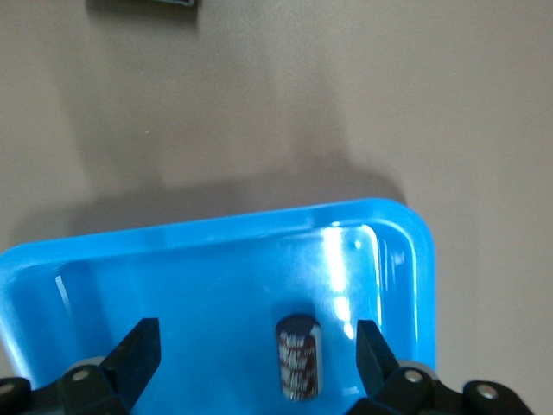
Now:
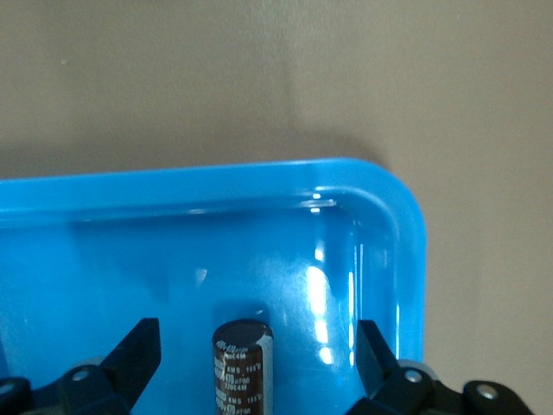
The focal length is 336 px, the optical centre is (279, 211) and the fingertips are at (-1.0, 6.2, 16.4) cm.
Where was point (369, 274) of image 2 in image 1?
[391, 275]
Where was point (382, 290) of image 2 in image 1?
[402, 287]
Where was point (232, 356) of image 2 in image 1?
[294, 344]
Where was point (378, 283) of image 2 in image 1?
[399, 281]
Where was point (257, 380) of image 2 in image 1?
[312, 360]
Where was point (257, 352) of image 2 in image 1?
[311, 340]
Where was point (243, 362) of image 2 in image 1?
[302, 347]
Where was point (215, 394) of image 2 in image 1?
[280, 371]
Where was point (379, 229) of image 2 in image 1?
[397, 244]
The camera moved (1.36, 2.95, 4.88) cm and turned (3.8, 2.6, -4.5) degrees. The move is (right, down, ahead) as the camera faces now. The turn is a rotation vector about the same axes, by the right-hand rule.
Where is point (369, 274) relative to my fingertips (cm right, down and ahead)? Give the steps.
Same point in image 1: (391, 275)
Lens distortion: small
With the camera's turn undone = (391, 275) rotated by (-3.8, -2.6, 4.5) degrees = (370, 305)
Disparity in y = 305 − 274 = 31 px
Pixels from centre = 305 − 211 = 94 px
Depth = (focal length × move down − pixels from centre × move ahead) ÷ disparity = (336 × 2.95 − 94 × 4.88) ÷ 31 = (991.2 − 458.72) ÷ 31 = 532.48 ÷ 31 = 17.2 cm
Right of the camera = (x − centre x) × depth ÷ focal length = (369 − 279) × 17.2 ÷ 336 = 4.6 cm
Down from the camera = (y − centre y) × depth ÷ focal length = (274 − 211) × 17.2 ÷ 336 = 3.2 cm
Offset = (right, down, depth) − fingertips = (4.6, 3.2, 17.2) − (-1.0, 6.2, 16.4) = (5.6, -3.0, 0.8) cm
Between the fingers? no
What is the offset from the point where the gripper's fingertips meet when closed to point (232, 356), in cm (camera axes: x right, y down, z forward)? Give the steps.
Same point in image 1: (294, 344)
Lens distortion: small
With the camera's turn undone = (294, 344) rotated by (-3.8, -2.6, 4.5) degrees = (267, 371)
Disparity in x = 267 − 232 = 35 px
Pixels from centre = 267 − 279 = -12 px
Depth = (focal length × move right − pixels from centre × move ahead) ÷ disparity = (336 × 1.36 − (-12) × 4.88) ÷ 35 = (456.96 − (-58.56)) ÷ 35 = 515.52 ÷ 35 = 14.7 cm
Right of the camera = (x − centre x) × depth ÷ focal length = (232 − 279) × 14.7 ÷ 336 = -2.1 cm
Down from the camera = (y − centre y) × depth ÷ focal length = (356 − 211) × 14.7 ÷ 336 = 6.3 cm
Offset = (right, down, depth) − fingertips = (-2.1, 6.3, 14.7) − (-1.0, 6.2, 16.4) = (-1.1, 0.1, -1.7) cm
Between the fingers? yes
